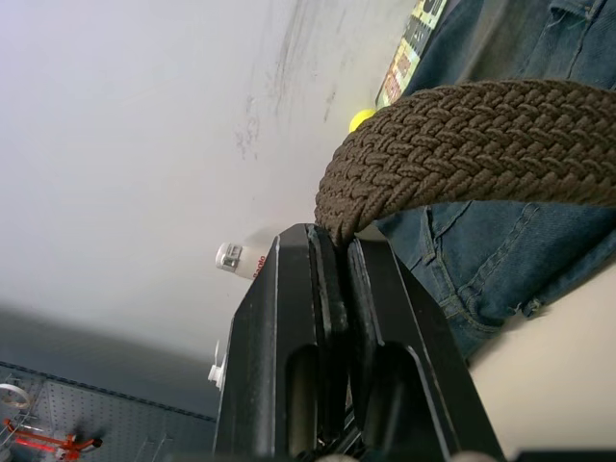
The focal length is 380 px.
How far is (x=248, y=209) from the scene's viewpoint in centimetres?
76.2

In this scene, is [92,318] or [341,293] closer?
[341,293]

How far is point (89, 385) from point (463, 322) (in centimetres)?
109.6

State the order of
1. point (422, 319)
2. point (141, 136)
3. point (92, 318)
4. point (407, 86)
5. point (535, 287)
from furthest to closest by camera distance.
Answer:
point (92, 318), point (141, 136), point (407, 86), point (535, 287), point (422, 319)

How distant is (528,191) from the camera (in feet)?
0.251

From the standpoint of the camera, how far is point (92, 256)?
0.867 meters

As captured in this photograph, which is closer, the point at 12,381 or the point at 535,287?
the point at 535,287

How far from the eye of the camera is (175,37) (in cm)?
61.1

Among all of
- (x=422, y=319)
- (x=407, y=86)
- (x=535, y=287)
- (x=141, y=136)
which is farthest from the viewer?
(x=141, y=136)

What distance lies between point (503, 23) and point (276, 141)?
43.0 centimetres

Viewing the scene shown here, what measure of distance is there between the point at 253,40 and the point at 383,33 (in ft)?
0.676

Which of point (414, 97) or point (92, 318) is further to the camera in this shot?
point (92, 318)

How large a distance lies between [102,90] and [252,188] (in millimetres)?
321

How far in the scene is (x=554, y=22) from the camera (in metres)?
0.248

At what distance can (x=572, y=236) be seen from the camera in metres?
0.173

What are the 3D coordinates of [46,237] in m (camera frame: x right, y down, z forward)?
(-0.599, 0.029, 0.851)

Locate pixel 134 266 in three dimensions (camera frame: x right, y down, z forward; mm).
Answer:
(-401, 97, 867)

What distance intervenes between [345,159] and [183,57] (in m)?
0.639

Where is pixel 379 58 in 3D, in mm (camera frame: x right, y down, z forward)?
(117, -264, 587)

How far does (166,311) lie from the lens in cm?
92.8

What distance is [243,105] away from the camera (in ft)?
2.154

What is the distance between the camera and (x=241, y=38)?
600 mm

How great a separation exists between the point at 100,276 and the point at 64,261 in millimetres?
91
